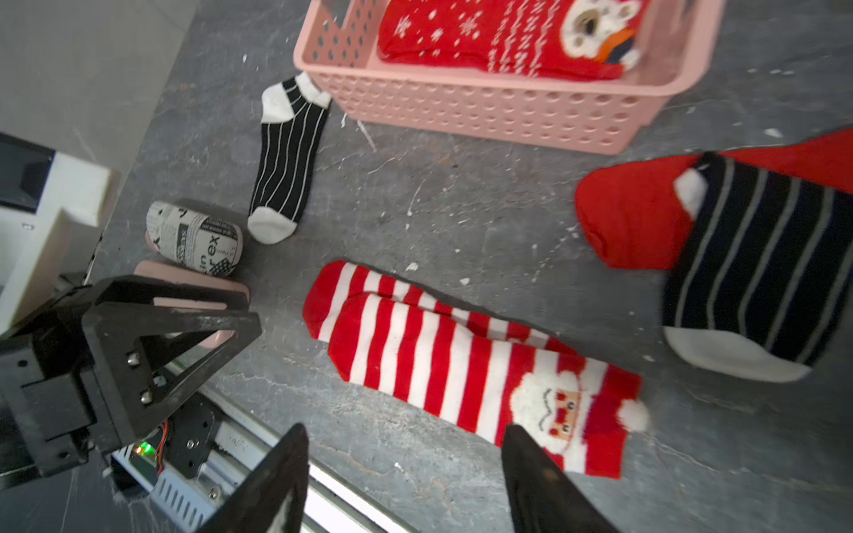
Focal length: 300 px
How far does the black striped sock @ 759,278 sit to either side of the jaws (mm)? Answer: 228 millimeters right
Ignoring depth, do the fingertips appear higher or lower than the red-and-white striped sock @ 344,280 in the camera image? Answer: Lower
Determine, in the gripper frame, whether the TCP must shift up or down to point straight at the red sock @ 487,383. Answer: Down
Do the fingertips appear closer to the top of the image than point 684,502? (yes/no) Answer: Yes
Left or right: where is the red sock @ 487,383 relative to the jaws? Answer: Right
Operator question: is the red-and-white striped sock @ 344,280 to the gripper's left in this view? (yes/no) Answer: Yes
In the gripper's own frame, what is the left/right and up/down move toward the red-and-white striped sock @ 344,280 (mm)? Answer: 68 millimeters left, 55 millimeters down
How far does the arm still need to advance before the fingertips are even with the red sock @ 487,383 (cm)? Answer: 11.2 centimeters
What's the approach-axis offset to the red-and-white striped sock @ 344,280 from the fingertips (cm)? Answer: 19.6 centimeters
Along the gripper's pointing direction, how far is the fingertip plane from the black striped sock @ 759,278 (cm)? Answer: 11.2 centimeters
